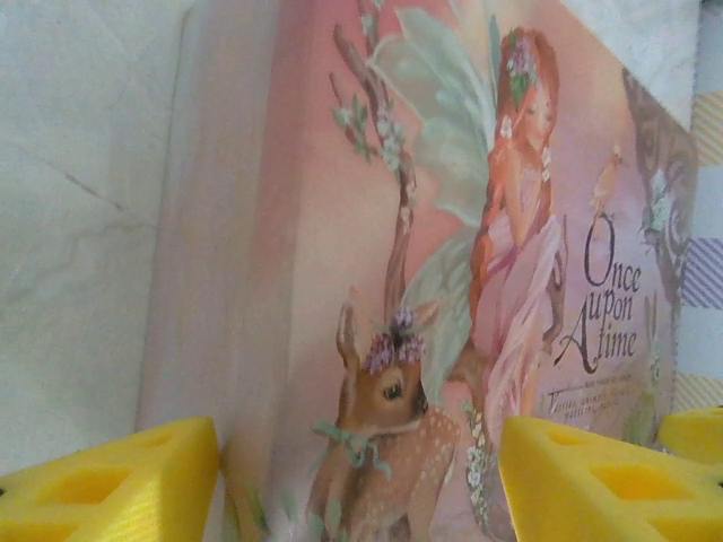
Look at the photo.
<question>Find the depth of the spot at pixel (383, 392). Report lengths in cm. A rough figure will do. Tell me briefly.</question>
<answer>Somewhere near 9 cm.</answer>
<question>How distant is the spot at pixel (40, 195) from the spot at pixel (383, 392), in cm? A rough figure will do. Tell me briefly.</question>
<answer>I get 11 cm.</answer>
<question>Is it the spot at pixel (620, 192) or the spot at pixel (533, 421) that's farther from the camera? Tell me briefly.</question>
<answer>The spot at pixel (620, 192), I'd say.</answer>
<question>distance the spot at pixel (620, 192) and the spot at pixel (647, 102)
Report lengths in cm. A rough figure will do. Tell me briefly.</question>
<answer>They're about 4 cm apart.</answer>
